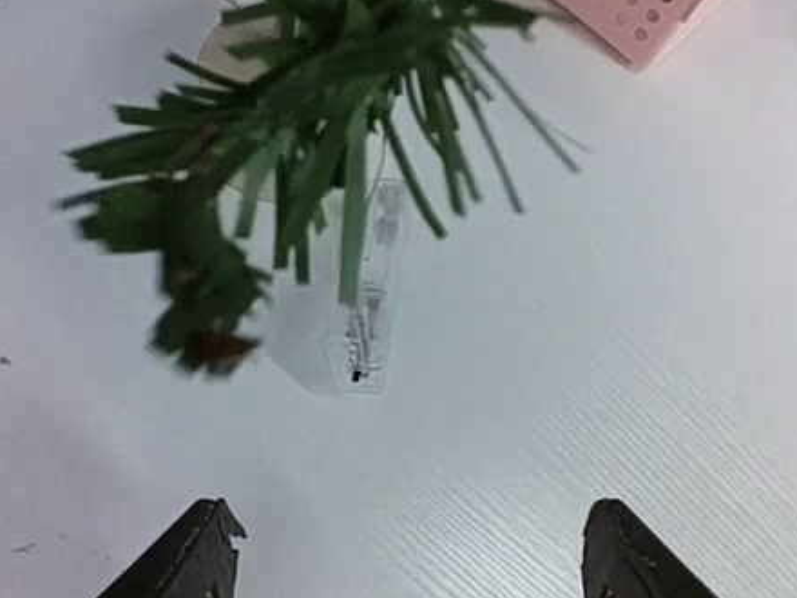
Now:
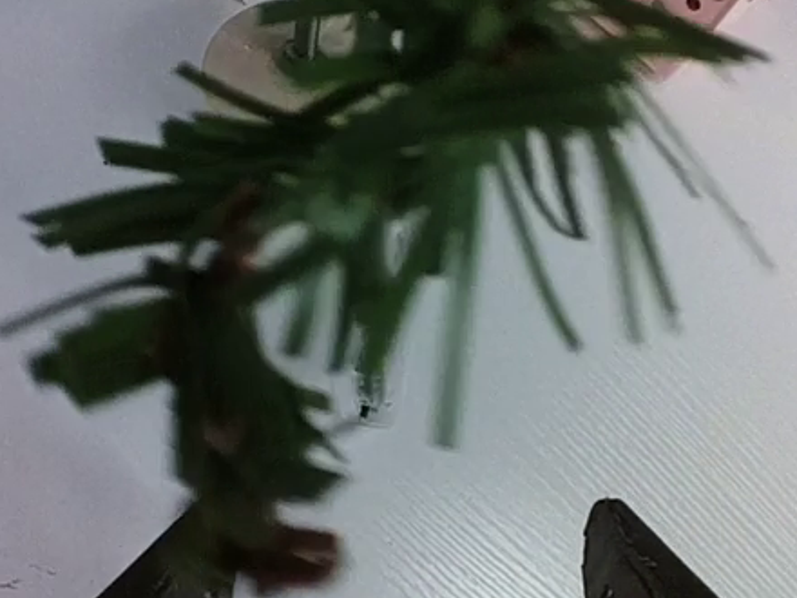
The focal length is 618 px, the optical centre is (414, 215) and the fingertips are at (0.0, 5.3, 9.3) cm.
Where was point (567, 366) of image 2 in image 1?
[545, 344]
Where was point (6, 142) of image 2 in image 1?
[16, 138]
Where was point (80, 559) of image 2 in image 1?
[90, 524]
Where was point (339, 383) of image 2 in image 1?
[332, 351]
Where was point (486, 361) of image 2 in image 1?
[466, 337]
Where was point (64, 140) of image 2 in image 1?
[70, 135]
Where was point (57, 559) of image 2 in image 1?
[68, 524]
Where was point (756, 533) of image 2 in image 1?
[740, 514]
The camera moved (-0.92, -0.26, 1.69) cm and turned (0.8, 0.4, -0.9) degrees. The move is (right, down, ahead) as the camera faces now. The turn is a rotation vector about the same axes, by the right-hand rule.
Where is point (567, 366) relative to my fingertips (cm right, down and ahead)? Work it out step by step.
Same point in image 1: (545, 344)
Lens distortion: too large to triangulate
Depth ≈ 23.5 cm
Right of the camera ≈ 6.1 cm
Down from the camera ≈ 6.0 cm
From the fingertips = (right, down, depth) - fingertips = (6.1, 6.0, 23.5) - (0.0, 5.3, 9.3) = (6.1, 0.7, 14.2) cm
If I closed now, would that point be between the fingertips? no
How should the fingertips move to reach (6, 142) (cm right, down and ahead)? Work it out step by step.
Same point in image 1: (16, 138)
Lens distortion: too large to triangulate
Depth ≈ 22.6 cm
Right of the camera ≈ -17.7 cm
Down from the camera ≈ -3.2 cm
From the fingertips = (right, down, depth) - fingertips = (-17.7, -3.2, 22.6) - (0.0, 5.3, 9.3) = (-17.7, -8.5, 13.3) cm
If I closed now, would that point be between the fingertips? no
